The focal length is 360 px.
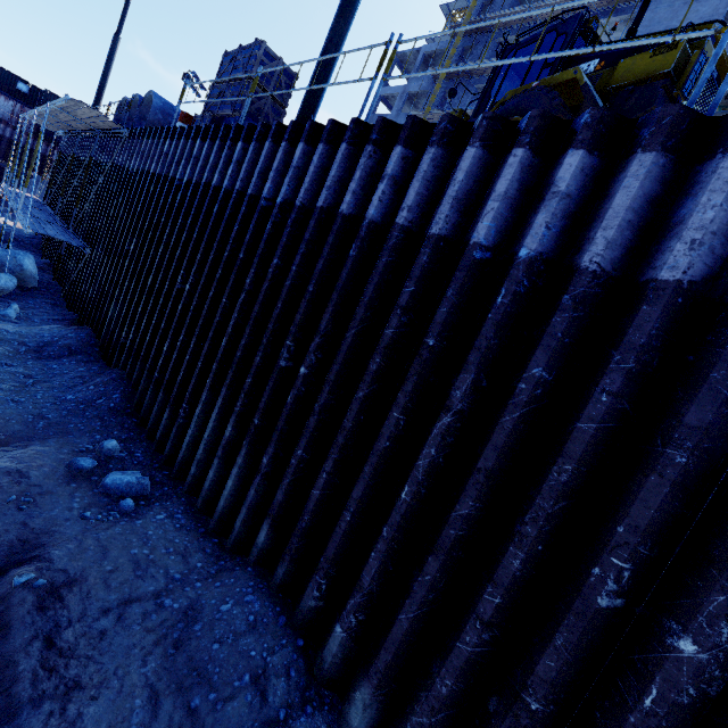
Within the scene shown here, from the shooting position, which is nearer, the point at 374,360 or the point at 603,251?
the point at 603,251

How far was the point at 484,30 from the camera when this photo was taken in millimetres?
32250

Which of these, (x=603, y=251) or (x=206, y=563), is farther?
(x=206, y=563)

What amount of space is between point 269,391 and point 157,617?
2684mm

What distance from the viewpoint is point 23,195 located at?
1329 cm

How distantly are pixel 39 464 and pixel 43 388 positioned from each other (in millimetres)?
3228

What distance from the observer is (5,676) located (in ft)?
9.84

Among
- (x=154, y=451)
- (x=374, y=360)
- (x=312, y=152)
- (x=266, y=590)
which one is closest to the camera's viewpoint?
(x=374, y=360)

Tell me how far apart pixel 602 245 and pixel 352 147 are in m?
3.48

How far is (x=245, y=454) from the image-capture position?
512 centimetres

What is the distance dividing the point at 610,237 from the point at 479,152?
1.58 m

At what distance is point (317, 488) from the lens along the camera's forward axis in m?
4.14

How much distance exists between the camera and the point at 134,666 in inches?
131

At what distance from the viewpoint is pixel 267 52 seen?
9.12m

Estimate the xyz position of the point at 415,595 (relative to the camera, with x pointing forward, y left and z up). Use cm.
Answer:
(321, -46, -204)

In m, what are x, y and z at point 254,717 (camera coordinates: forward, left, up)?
(3.26, 0.98, -3.16)

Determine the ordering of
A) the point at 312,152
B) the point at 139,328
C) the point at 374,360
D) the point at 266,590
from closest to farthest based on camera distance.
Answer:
the point at 374,360 < the point at 266,590 < the point at 312,152 < the point at 139,328

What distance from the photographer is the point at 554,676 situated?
8.21 ft

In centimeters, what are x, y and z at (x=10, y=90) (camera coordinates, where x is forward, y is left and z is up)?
(3872, 3757, 2910)

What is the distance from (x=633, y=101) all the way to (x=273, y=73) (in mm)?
8476

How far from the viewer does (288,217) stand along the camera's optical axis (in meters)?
5.62

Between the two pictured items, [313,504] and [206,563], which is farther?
[206,563]

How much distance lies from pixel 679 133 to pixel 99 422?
9.21m
